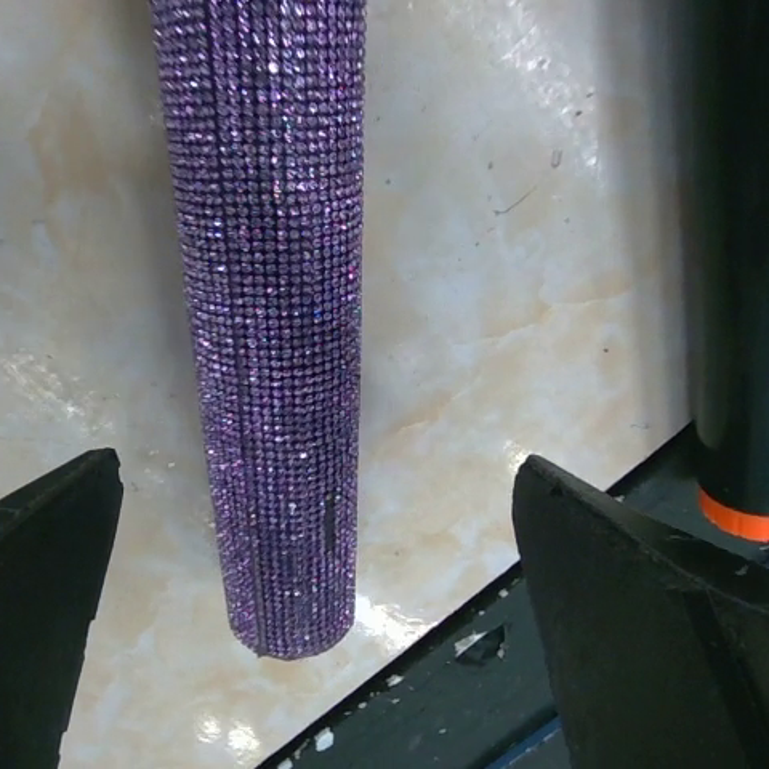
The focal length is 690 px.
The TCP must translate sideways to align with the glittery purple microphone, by 0.9 cm left.
